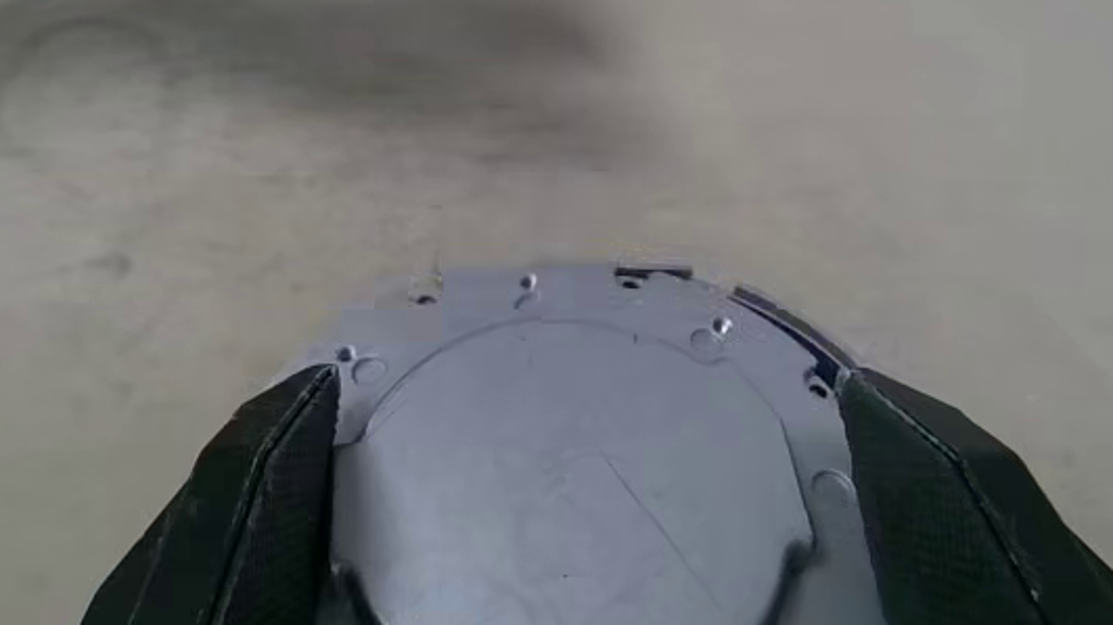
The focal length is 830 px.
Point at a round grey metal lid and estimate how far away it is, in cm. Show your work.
Pixel: (572, 531)
Opposite edges: (370, 624), (781, 425)
Apparent span = sqrt((781 - 370)^2 + (624 - 425)^2) = 457 px
Physical span: about 5.3 cm
Depth = focal length * physical span / apparent span = 830 * 5.3 / 457 = 9.6 cm
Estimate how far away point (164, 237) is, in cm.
17.3
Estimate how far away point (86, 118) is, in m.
0.20
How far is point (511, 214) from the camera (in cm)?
17.1
